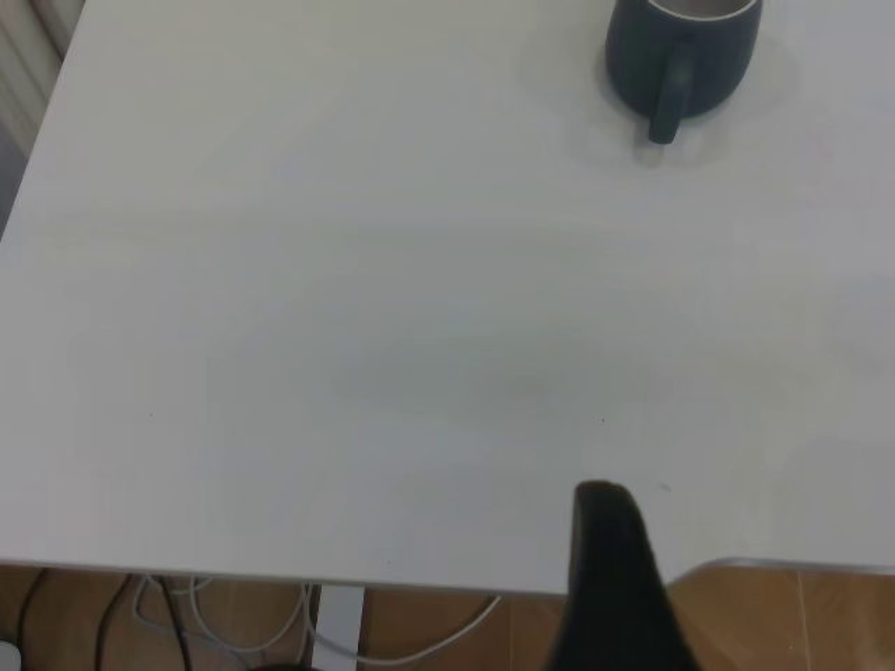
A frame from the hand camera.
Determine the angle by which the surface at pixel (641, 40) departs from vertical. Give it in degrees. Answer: 0°
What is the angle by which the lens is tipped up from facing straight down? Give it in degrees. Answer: 26°
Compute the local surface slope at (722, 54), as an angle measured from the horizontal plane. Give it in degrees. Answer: 88°
